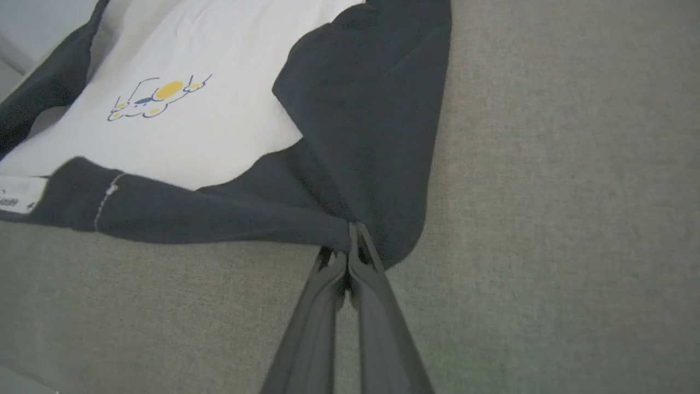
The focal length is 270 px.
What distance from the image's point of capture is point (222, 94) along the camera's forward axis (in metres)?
0.213

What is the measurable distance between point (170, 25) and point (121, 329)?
1.038 feet

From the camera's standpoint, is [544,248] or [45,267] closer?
[544,248]

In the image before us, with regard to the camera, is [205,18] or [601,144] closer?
[601,144]

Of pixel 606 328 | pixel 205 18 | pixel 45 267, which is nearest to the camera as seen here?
pixel 606 328

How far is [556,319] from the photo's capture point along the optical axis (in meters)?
0.115

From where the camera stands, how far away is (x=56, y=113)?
257mm

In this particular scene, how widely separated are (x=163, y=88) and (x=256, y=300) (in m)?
0.208

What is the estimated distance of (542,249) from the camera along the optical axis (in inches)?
5.08

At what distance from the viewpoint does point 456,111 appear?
0.560ft

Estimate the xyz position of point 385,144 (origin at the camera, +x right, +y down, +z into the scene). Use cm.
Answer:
(2.2, -3.1, 15.7)

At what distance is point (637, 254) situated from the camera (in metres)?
0.119

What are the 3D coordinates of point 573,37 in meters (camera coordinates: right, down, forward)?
(0.160, -0.113, 0.183)

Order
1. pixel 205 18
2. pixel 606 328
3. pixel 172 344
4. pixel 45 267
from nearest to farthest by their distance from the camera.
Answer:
pixel 606 328 < pixel 172 344 < pixel 45 267 < pixel 205 18

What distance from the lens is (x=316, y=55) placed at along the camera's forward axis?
0.188 m

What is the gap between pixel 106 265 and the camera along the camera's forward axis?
0.171 metres

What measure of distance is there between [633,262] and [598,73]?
12.3cm

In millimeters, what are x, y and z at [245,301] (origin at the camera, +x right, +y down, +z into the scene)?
(-54, 56, 144)

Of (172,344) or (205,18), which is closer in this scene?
(172,344)

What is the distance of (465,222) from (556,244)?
0.043 m

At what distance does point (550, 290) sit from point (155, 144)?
26.6cm

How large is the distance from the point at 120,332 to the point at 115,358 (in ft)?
0.042

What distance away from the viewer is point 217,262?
157 mm
